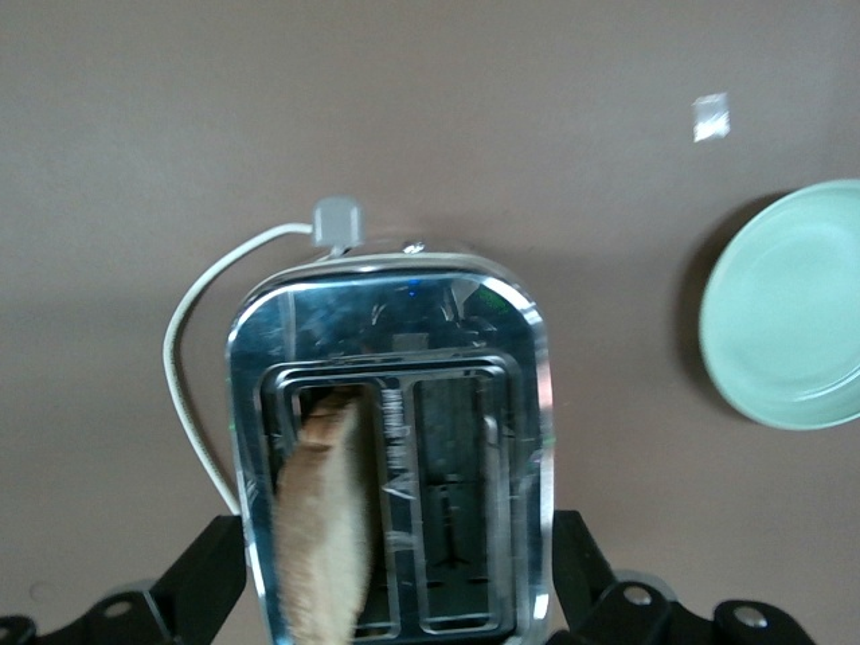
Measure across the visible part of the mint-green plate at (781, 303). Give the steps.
Real span ≈ 18.8 cm
Edges: (780, 200), (780, 427)
Apparent span = 427 − 200 = 227 px
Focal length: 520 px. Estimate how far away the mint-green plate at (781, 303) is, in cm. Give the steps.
Distance = focal length × real span ÷ apparent span = 520 × 18.8 ÷ 227 = 43.1 cm
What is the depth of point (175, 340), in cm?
41.8
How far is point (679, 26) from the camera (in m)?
0.385
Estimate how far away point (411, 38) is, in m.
0.379
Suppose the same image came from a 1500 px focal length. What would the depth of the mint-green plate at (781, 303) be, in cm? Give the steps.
Distance = focal length × real span ÷ apparent span = 1500 × 18.8 ÷ 227 = 124.2 cm
